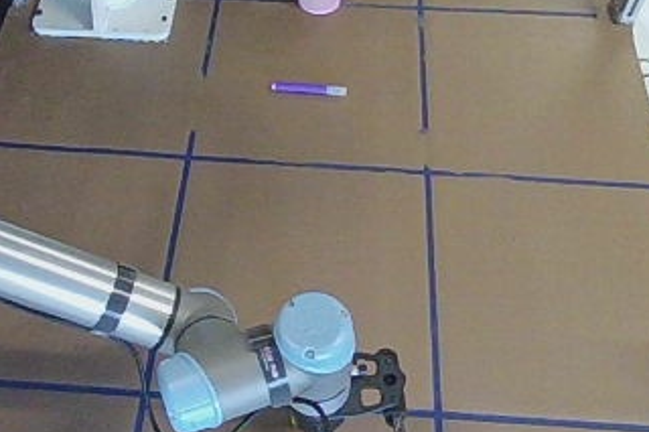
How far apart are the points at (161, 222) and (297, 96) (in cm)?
34.0
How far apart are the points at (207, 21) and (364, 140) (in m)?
0.409
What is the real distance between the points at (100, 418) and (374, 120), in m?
0.656
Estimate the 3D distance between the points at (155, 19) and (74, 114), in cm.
25.4
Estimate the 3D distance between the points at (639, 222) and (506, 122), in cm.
27.1
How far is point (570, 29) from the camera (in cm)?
143.7
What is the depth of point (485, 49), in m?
1.401
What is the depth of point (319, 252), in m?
1.149
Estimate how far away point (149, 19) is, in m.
1.424
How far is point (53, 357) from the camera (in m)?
1.054
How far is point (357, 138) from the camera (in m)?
1.280
